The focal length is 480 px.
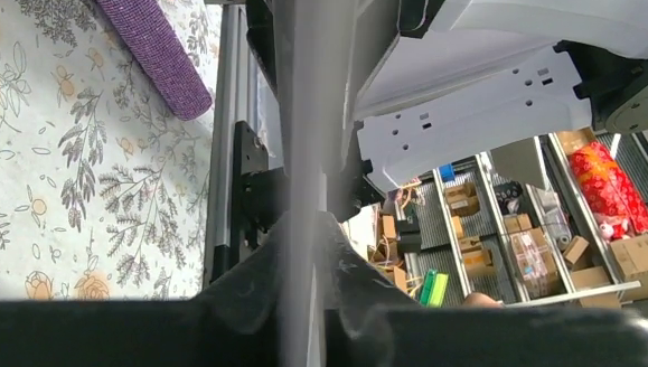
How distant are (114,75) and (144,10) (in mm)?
56

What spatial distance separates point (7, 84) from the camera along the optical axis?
26.7 cm

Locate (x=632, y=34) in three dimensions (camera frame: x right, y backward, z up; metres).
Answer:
(0.208, -0.321, 0.101)

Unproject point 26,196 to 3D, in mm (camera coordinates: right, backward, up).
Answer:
(-166, -263, -7)

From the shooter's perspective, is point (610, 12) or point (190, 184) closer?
point (610, 12)

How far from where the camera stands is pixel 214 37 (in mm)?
572

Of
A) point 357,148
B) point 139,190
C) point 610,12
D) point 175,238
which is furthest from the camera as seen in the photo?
point 357,148

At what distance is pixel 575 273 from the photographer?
362.7cm

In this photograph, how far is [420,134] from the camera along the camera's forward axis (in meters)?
0.44

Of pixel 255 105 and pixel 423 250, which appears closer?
pixel 255 105

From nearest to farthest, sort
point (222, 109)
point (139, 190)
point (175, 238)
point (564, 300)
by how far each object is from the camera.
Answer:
1. point (139, 190)
2. point (175, 238)
3. point (222, 109)
4. point (564, 300)

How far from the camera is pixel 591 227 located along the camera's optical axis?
3668 mm

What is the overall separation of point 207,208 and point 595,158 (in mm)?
4137

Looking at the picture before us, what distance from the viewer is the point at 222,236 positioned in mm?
460

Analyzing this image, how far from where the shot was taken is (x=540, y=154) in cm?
104.9

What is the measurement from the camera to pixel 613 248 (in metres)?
3.55

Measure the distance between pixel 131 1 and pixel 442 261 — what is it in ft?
13.14

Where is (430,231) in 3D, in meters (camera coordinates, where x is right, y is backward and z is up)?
(0.930, -4.273, -0.413)

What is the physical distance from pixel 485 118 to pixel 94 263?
32.5 cm

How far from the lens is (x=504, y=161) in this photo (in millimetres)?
1171

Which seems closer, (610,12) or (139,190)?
(610,12)

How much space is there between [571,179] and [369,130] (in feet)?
12.89

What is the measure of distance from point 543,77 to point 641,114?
0.258 feet
